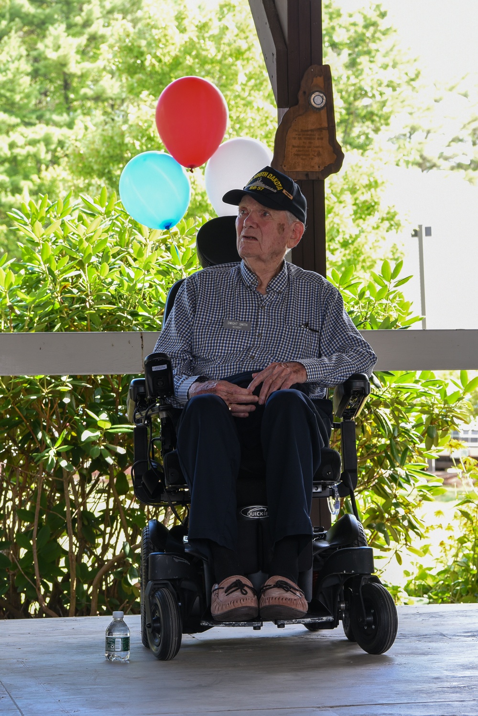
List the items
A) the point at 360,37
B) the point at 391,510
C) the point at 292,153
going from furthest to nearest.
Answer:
the point at 360,37 > the point at 391,510 > the point at 292,153

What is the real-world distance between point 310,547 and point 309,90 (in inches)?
85.4

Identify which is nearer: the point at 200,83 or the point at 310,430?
the point at 310,430

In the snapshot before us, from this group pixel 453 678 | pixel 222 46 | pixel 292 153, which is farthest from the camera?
pixel 222 46

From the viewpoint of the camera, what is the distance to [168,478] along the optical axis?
142 inches

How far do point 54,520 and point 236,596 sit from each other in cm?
262

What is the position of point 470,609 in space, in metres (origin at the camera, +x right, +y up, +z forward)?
(0.67, -0.72, 4.69)

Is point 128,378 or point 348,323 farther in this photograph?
point 128,378

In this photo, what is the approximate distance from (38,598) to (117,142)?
19194mm

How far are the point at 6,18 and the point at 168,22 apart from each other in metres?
7.80

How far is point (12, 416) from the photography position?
5.82 m

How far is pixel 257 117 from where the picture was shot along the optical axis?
78.4ft

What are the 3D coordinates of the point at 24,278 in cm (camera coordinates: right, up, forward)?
(-82, 30, 623)

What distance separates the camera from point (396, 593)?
6.60 m

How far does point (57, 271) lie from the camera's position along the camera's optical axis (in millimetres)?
6008

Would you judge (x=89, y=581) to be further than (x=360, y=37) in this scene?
No

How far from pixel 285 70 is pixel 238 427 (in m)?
1.88

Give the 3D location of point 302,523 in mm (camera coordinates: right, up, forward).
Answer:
(131, -341, 3357)

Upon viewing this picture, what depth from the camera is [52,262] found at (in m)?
5.96

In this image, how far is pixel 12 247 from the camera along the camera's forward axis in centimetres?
2825

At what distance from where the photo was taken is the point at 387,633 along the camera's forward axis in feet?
11.3

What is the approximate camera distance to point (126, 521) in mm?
5973

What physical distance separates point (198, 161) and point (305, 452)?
10.6 feet
